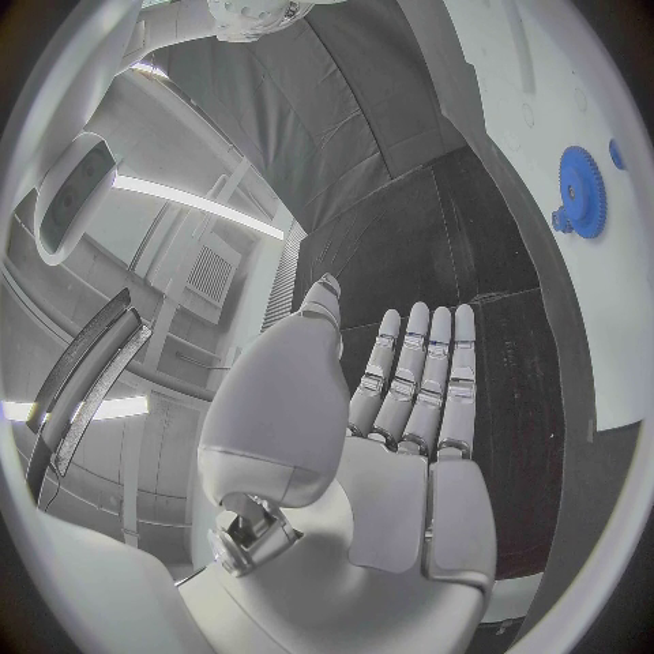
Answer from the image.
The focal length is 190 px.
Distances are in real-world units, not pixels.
Query: How far are pixel (188,458) and pixel (179,254) from each other? Tell me briefly.
Result: Roughly 1.83 m.
Query: How far are pixel (185,408) and pixel (461,181) from each other? Tell me briefly.
Result: Roughly 2.76 m.
Query: How far are pixel (172,314) and pixel (224,309) from each other? Tell me briefly.
Result: Roughly 0.67 m.
Query: What's the depth to pixel (188,458)? Tell me briefly.
Result: Maybe 1.55 m.
